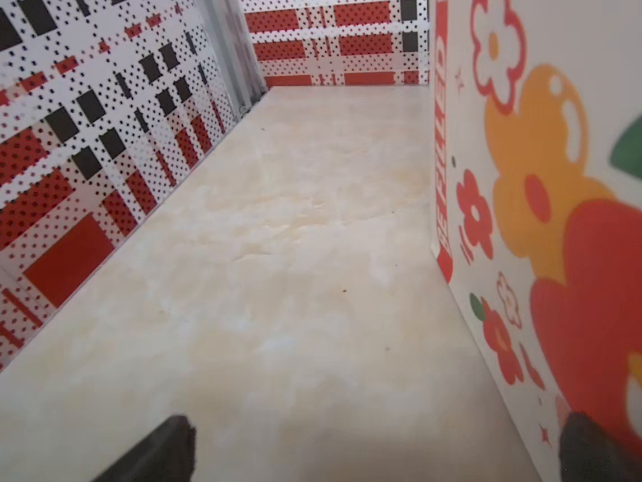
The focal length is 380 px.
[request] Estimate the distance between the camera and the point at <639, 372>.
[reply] 2.7 inches
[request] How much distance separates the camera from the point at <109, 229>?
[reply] 15.0 inches
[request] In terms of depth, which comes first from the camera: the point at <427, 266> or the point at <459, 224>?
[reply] the point at <459, 224>
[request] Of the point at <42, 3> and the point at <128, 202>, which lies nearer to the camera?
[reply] the point at <42, 3>
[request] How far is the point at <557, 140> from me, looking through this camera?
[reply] 3.2 inches
